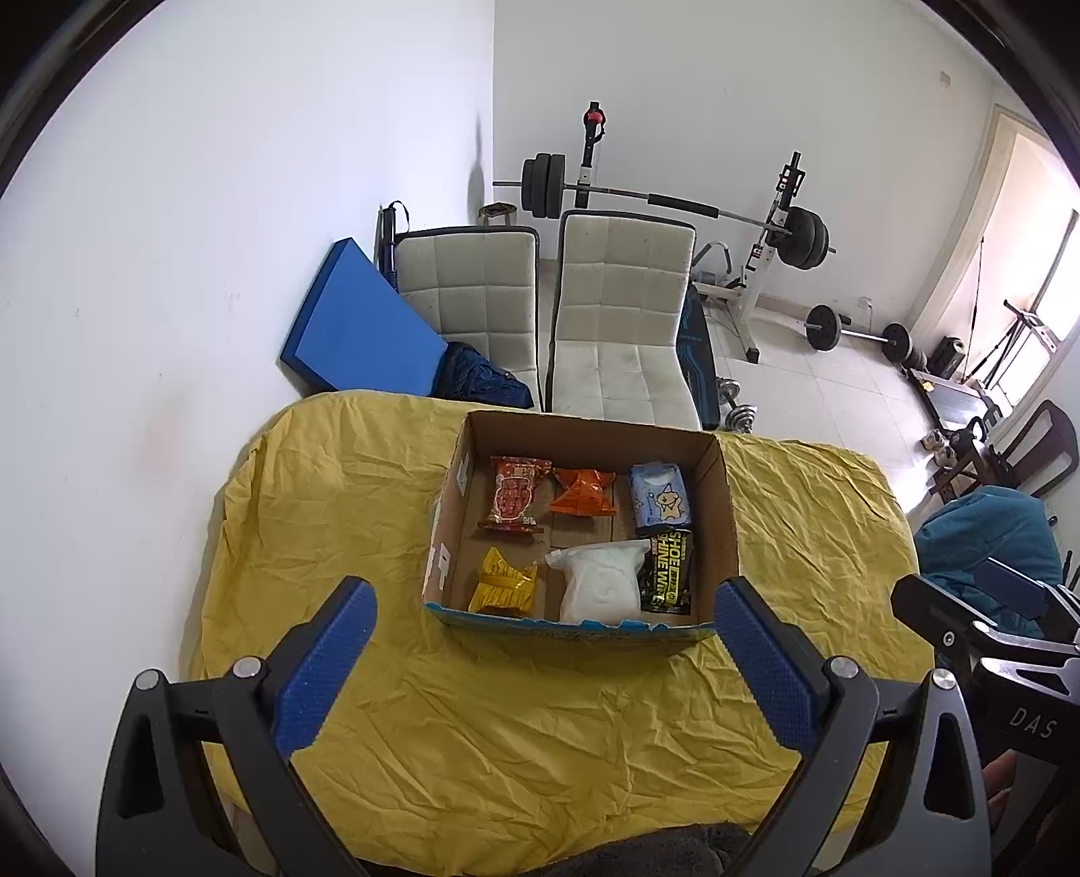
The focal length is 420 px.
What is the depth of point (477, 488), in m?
0.562
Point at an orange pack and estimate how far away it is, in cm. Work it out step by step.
Position in the image: (582, 491)
Endpoints: (582, 469), (582, 517)
Span in the image = 517 − 469 = 48 px
Physical span ≈ 5.9 cm
Depth = focal length × physical span / span in the image = 420 × 5.9 / 48 = 51.6 cm
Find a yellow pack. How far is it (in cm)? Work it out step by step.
Position in the image: (502, 585)
Endpoints: (478, 578), (535, 597)
Span in the image = √((535 − 478)² + (597 − 578)²) = 60 px
Physical span ≈ 6.8 cm
Depth = focal length × physical span / span in the image = 420 × 6.8 / 60 = 47.6 cm
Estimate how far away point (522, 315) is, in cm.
102.7
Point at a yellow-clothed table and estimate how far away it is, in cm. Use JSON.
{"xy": [324, 513], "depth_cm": 51.4}
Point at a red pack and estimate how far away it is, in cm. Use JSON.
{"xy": [516, 496], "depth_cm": 52.1}
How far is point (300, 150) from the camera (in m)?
0.468
